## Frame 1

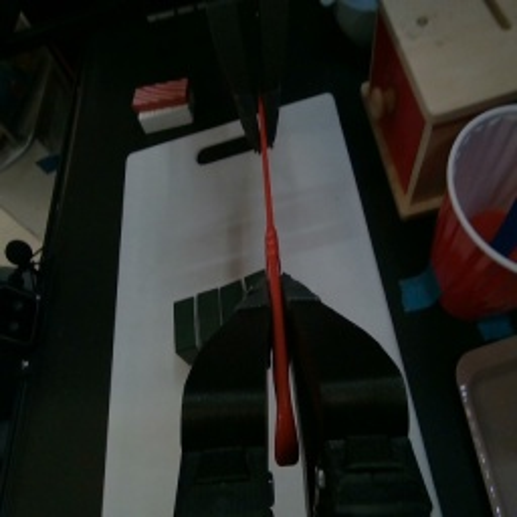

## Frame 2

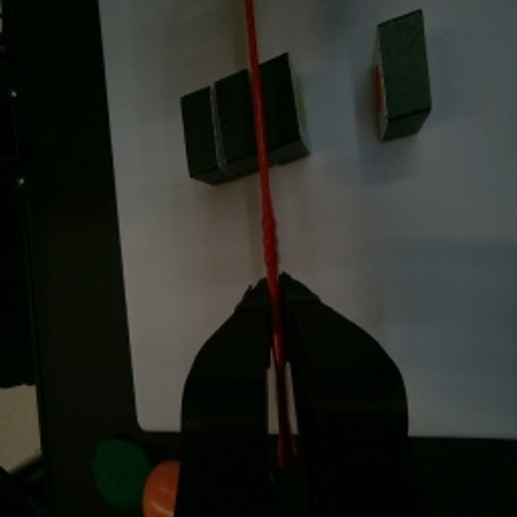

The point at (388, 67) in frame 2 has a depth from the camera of 15.7 cm.
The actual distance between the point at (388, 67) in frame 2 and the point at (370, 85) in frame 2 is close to 3.9 cm.
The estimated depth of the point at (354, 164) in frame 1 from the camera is 36.3 cm.
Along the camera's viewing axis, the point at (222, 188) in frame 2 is 22.7 cm out.
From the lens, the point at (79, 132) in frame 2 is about 26.6 cm away.
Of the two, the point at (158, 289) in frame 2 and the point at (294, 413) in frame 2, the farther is the point at (158, 289) in frame 2.
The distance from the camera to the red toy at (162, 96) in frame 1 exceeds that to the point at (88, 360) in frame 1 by 9.3 cm.
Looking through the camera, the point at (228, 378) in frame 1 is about 7.7 cm away.
